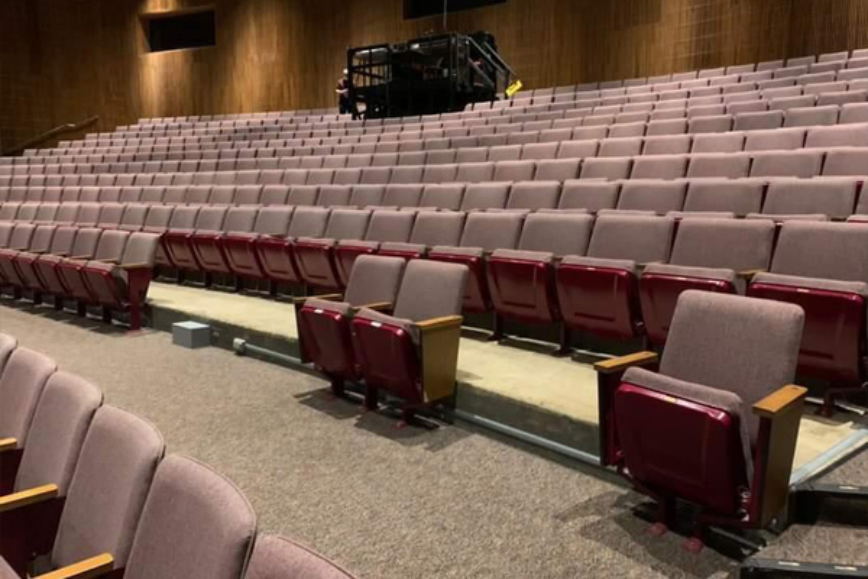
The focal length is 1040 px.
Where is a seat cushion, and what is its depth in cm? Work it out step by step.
Pixel: (700, 398)
Edges: (630, 368), (750, 434)
Size in pixels = sqrt((750 - 630)**2 + (434 - 368)**2) = 137 px
Actual size ~ 45.4 cm
Depth = focal length * actual size / size in pixels = 1040 * 45.4 / 137 = 344.6 cm
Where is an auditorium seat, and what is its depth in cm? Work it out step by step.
Pixel: (709, 413)
Edges: (686, 546), (741, 297)
Size in pixels = sqrt((741 - 686)**2 + (546 - 297)**2) = 255 px
Actual size ~ 86.5 cm
Depth = focal length * actual size / size in pixels = 1040 * 86.5 / 255 = 352.8 cm
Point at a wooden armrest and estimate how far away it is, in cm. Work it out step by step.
Pixel: (625, 362)
Edges: (593, 368), (658, 356)
Size in pixels = sqrt((658 - 593)**2 + (368 - 356)**2) = 66 px
Actual size ~ 24.2 cm
Depth = focal length * actual size / size in pixels = 1040 * 24.2 / 66 = 381.3 cm
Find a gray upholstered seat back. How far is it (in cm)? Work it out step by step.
Pixel: (109, 488)
Edges: (78, 560), (135, 416)
Size in pixels = sqrt((135 - 78)**2 + (560 - 416)**2) = 155 px
Actual size ~ 43.0 cm
Depth = focal length * actual size / size in pixels = 1040 * 43.0 / 155 = 288.5 cm
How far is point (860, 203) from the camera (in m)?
5.14
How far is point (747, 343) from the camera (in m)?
3.62
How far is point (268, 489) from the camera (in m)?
4.03
